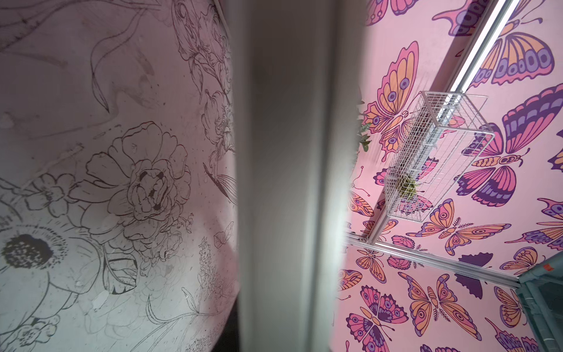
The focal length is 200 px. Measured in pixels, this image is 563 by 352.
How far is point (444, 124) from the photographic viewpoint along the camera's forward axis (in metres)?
0.483

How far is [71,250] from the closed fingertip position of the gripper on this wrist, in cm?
13.2

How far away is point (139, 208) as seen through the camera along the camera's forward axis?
0.168m

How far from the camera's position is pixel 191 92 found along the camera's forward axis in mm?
205

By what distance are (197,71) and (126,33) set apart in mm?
75

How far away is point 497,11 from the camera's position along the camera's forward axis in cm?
34.1

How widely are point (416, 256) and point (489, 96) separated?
62.2 cm

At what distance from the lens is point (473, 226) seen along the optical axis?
66.7cm

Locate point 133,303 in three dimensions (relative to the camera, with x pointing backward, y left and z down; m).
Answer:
(-0.179, 0.125, 0.111)

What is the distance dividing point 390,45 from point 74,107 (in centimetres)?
54.8

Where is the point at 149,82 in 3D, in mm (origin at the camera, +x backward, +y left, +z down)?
(-158, 98, -67)

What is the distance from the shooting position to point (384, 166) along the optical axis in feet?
2.081

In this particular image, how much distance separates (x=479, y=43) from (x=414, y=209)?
492 mm

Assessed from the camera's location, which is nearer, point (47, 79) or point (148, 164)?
point (47, 79)

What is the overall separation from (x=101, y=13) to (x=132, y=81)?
0.123 feet

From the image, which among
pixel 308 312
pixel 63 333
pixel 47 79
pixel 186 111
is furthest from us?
pixel 186 111

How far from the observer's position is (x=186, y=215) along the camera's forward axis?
22.8 centimetres

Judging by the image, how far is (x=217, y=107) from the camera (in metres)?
0.253

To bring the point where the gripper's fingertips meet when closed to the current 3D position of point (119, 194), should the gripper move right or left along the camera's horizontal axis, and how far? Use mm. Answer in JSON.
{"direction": "left", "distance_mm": 116}

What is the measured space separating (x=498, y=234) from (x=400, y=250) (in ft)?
0.981

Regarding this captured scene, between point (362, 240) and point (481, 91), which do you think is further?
point (362, 240)

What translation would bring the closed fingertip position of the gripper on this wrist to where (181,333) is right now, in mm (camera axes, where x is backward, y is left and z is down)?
(-161, 118, 146)

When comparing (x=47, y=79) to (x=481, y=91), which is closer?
(x=47, y=79)

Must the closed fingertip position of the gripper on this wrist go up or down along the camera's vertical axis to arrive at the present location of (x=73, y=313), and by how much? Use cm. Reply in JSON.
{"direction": "down", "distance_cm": 3.9}

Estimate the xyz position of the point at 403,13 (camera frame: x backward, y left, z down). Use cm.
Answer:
(-39.9, -26.6, -30.2)

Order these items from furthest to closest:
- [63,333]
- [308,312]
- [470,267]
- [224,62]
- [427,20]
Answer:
[470,267] → [427,20] → [224,62] → [63,333] → [308,312]

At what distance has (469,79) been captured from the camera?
408 millimetres
